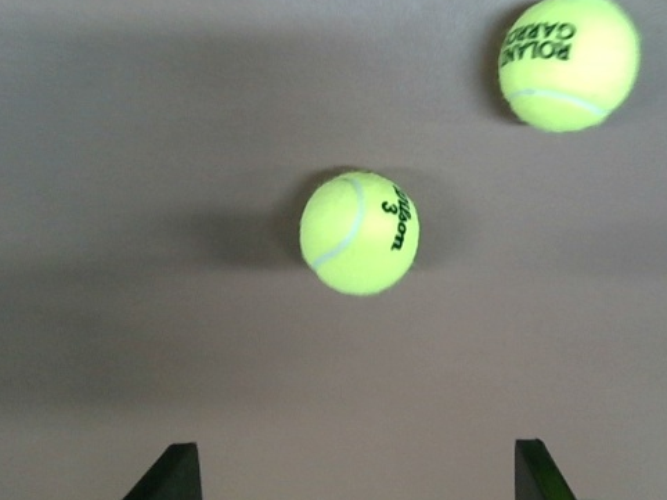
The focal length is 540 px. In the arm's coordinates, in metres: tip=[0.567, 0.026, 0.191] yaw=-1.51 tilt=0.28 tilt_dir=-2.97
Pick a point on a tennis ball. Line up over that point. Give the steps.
Tennis ball: pixel (570, 53)
Where the gripper would land: (361, 272)
Error right in the picture: about 0.100 m
Error up in the picture: about 0.108 m
Picture right, in the arm's axes = (cos(yaw), sin(yaw)) = (cos(-1.51), sin(-1.51)) = (0.061, -0.998)
Picture up, in the arm's axes = (-sin(yaw), cos(yaw)) = (0.998, 0.061)
Move = error right * picture right + error up * picture up = 0.100 * (0.061, -0.998) + 0.108 * (0.998, 0.061) = (0.114, -0.093) m
Goal = tip + move = (0.567, 0.026) + (0.114, -0.093) = (0.681, -0.067) m
Distance to move = sqrt(0.114^2 + (-0.093)^2) = 0.147 m
Lined up before moving (within 0.02 m)? 0.147 >= 0.02, so no
